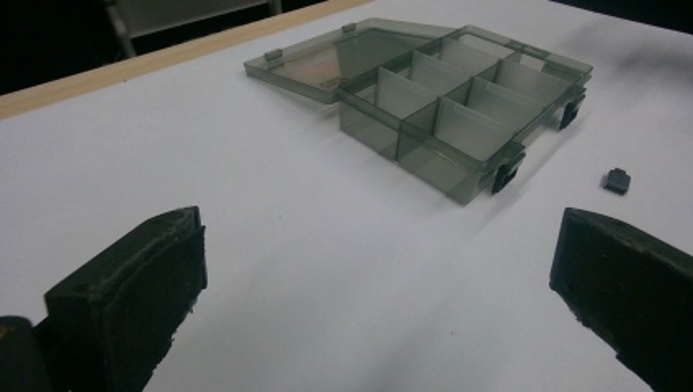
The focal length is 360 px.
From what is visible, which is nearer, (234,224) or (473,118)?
(234,224)

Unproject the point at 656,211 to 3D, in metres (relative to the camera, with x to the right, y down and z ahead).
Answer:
(0.223, 0.011, 0.254)

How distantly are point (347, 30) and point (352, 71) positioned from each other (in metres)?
0.102

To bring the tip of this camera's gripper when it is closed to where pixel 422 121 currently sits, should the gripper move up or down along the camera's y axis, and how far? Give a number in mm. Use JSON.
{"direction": "up", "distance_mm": 64}

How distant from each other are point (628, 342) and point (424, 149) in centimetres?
18.6

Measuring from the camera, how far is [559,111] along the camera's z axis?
0.322 metres

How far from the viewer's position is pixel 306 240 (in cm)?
22.8

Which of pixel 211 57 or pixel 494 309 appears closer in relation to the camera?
pixel 494 309

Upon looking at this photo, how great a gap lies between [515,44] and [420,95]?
0.147 metres

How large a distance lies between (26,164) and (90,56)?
48.86 inches

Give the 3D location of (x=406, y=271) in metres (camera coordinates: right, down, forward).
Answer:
(0.036, 0.046, 0.215)

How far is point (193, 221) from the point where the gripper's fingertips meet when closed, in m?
0.055

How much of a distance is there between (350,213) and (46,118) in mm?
293

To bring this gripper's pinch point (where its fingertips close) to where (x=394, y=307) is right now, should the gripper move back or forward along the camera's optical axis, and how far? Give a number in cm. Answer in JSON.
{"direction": "forward", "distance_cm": 8.6}

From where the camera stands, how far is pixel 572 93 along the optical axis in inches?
11.65

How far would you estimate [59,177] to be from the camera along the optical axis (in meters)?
0.264

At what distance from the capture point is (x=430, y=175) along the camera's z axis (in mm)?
257

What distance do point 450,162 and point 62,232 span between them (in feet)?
0.842

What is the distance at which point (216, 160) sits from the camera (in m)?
0.279

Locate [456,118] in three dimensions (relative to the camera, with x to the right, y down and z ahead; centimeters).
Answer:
(8.4, -5.9, 27.0)

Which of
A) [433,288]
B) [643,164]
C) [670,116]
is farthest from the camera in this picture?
[670,116]

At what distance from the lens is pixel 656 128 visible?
12.84 inches

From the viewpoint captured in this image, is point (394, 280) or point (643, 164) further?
point (643, 164)

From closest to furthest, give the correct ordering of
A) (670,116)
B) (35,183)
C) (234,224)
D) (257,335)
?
(257,335)
(234,224)
(35,183)
(670,116)

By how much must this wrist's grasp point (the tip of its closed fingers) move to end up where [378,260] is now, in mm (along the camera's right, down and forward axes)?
(10, 32, 106)

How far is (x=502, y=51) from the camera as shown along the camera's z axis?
35.7cm

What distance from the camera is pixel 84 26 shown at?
1.220 m
